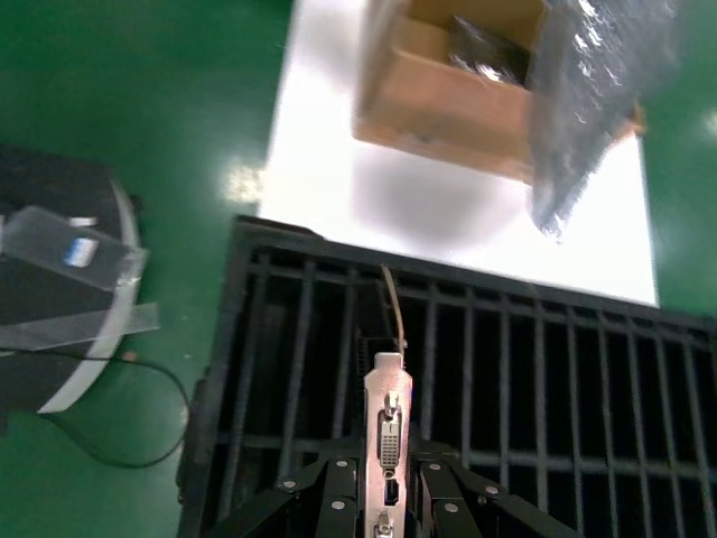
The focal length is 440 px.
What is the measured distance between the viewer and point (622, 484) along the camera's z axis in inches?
17.14

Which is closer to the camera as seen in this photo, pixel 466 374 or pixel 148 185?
pixel 466 374

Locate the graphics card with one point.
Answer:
[389,414]

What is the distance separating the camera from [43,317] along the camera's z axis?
806 mm

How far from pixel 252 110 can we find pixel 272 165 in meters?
0.855

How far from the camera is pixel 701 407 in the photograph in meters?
0.479

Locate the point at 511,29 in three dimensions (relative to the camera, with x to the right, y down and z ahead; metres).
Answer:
(0.228, -0.368, 0.660)

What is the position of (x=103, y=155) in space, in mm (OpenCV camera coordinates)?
(-670, -304, 1133)

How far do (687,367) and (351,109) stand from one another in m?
0.511

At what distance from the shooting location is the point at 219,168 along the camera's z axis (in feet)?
3.994

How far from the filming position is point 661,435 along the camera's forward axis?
452mm

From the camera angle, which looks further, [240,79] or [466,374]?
[240,79]

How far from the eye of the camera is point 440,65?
44.4 cm

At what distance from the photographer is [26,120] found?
1100 millimetres

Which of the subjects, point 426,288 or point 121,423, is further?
point 121,423

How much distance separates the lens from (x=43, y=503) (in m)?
0.940

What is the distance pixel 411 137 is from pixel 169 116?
36.21 inches

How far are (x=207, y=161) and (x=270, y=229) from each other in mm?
963
